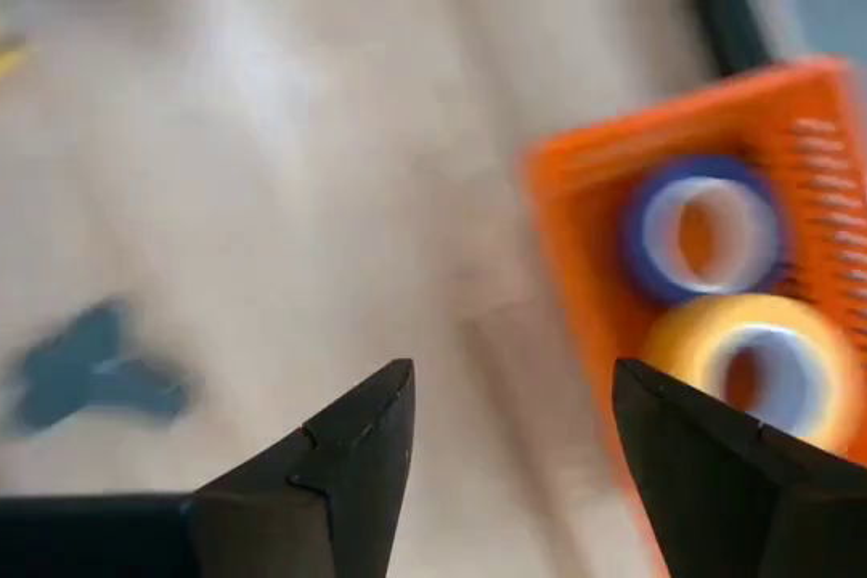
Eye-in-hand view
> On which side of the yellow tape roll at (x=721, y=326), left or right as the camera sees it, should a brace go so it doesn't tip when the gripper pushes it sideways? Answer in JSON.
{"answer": "right"}
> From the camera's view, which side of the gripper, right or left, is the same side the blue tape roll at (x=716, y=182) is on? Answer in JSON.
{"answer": "right"}
